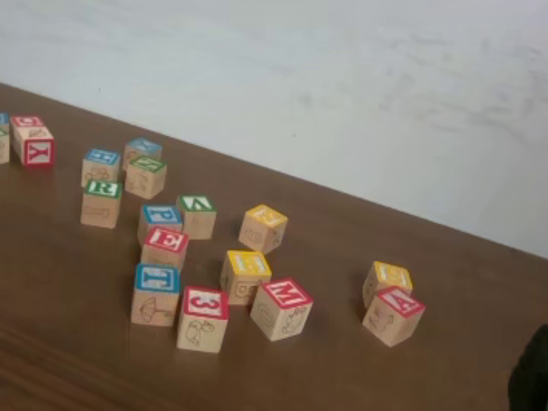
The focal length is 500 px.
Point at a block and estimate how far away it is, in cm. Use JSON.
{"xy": [204, 312], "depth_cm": 33.0}
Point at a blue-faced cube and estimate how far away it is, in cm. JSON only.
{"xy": [101, 161], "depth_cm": 48.8}
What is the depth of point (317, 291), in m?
0.433
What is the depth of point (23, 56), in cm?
67.7
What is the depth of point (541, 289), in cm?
52.1
